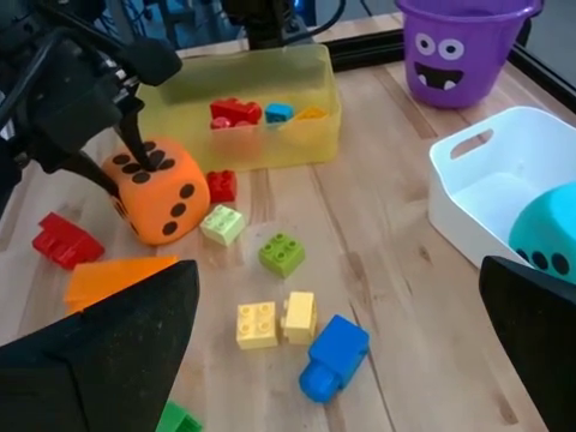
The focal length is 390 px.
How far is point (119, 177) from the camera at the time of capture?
374 mm

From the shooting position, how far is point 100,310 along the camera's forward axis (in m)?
0.077

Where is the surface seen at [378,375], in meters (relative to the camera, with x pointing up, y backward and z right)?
(-0.124, -0.300, 0.071)

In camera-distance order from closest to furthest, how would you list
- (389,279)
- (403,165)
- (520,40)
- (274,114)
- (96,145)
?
1. (389,279)
2. (403,165)
3. (274,114)
4. (96,145)
5. (520,40)

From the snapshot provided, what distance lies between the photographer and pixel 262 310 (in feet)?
1.079

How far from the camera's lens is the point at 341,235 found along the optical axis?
1.301 feet

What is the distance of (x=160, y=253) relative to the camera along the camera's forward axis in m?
0.410

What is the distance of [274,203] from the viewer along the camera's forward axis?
440mm

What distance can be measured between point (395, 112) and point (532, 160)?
0.192 meters

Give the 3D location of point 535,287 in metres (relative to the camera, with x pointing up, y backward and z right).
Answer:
(-0.016, -0.082, 0.054)

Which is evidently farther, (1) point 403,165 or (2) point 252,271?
(1) point 403,165

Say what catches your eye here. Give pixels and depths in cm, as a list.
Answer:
- yellow tray (291,126): 43.0 cm

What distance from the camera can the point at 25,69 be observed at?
27.2 centimetres

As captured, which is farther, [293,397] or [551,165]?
[551,165]

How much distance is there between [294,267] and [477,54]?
0.325 metres

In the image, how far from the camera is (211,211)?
41.4 cm

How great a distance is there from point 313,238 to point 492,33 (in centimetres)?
30.2

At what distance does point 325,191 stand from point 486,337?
0.722 ft
